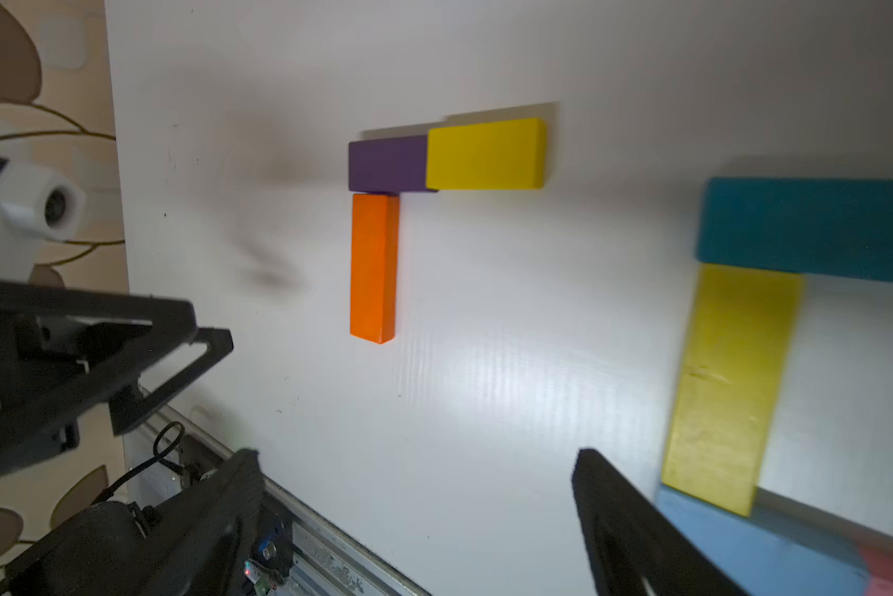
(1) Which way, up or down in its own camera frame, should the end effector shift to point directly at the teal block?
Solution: Head up to aim at the teal block.
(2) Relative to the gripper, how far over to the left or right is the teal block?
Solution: 13.3cm to the right, roughly.
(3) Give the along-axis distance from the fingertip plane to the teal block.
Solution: 5.4cm or so.
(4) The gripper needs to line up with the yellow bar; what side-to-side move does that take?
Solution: Should be 12.2cm to the right.
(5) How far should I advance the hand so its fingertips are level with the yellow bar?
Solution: About 4.5cm.
